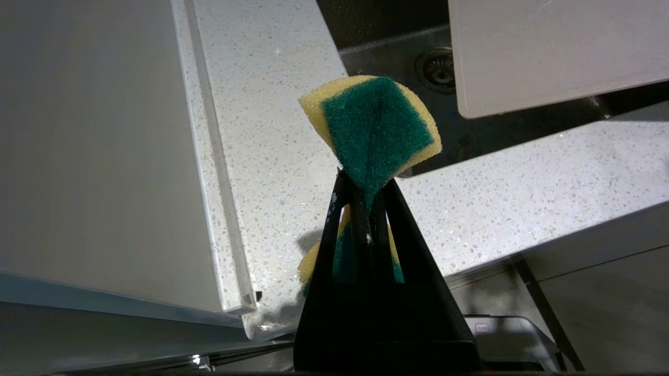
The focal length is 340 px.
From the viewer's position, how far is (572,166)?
306 mm

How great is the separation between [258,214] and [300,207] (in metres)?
0.036

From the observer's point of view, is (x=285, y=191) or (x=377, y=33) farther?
(x=377, y=33)

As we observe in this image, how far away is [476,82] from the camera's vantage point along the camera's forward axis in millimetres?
242

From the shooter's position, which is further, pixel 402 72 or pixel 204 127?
pixel 402 72

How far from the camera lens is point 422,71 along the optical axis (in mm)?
656

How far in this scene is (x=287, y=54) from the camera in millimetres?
369

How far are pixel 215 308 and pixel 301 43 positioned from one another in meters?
0.290

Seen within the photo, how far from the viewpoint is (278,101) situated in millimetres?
340

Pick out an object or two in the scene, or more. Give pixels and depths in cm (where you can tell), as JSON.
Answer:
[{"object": "counter", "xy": [271, 156], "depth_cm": 31.2}, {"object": "yellow-and-green sponge", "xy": [373, 131]}]

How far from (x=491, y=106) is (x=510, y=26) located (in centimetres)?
6.2

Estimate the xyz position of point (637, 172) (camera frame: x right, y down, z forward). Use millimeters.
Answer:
(273, -17, 303)

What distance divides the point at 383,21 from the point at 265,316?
0.603m

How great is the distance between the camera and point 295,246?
276 millimetres

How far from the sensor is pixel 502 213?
0.933ft

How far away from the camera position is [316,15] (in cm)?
39.7

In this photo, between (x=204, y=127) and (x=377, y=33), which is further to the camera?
(x=377, y=33)

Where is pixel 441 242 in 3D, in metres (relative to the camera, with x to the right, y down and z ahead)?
(0.087, 0.041, 0.274)
